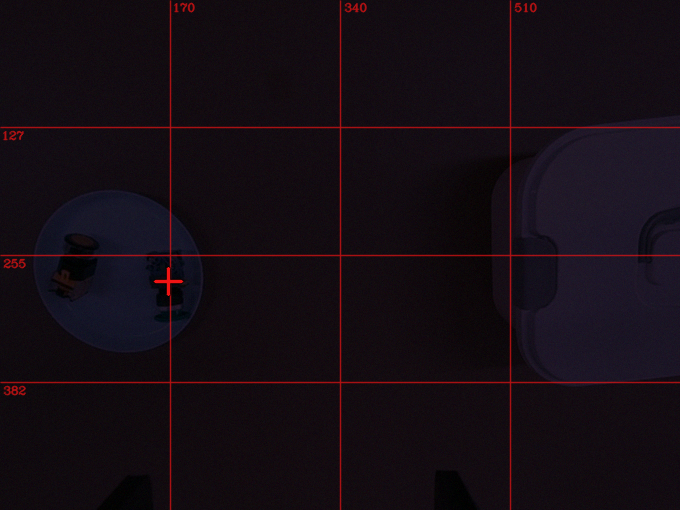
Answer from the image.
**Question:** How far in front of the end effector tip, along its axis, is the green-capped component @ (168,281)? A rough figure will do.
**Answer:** Approximately 36 centimetres.

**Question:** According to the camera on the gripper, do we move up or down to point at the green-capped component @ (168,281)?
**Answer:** Up.

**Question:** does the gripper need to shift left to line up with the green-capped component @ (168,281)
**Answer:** Yes.

